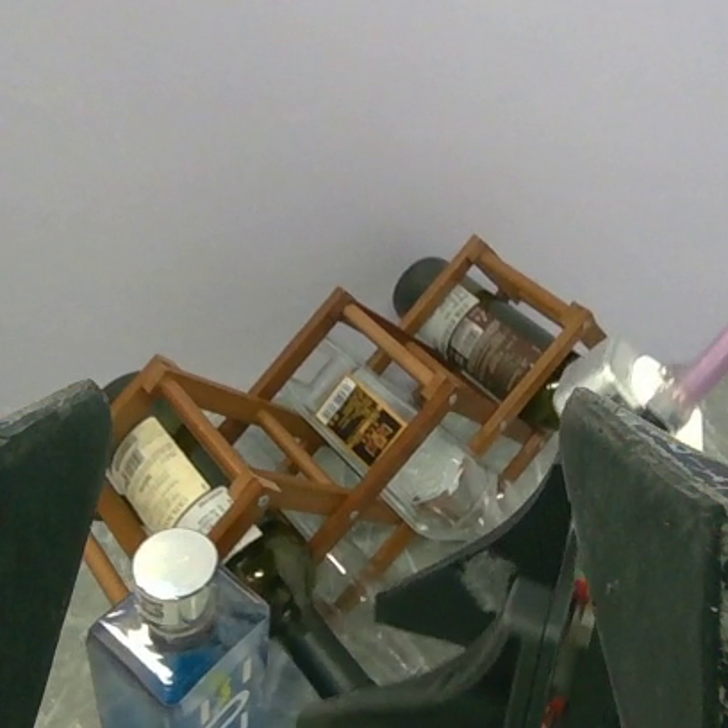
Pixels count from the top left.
The camera's distance to the dark bottle at (170, 479) comes out to 50 cm.
Measured across, the silver cap at (175, 559) comes to 3 cm.
Along the camera's viewing axis, the silver cap at (175, 559) is 31 cm out.
The dark bottle at (170, 479) and the silver cap at (175, 559) are 20 cm apart.
